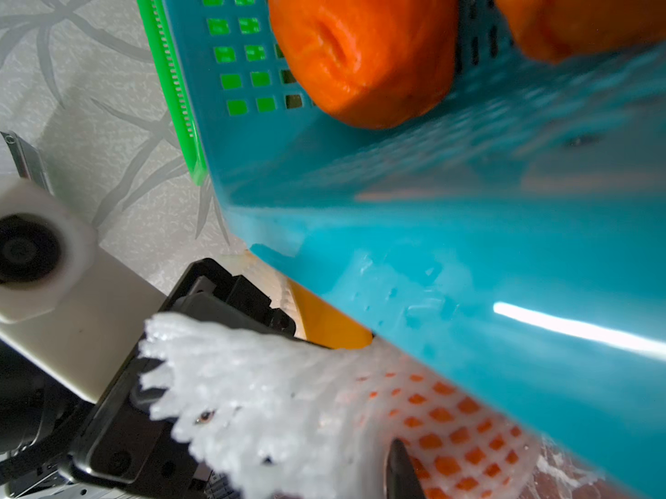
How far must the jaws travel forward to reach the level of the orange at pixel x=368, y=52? 2.3 in.
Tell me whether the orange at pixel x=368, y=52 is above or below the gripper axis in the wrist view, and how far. Up: 4.1 in.
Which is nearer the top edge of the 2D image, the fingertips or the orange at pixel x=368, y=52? The orange at pixel x=368, y=52.
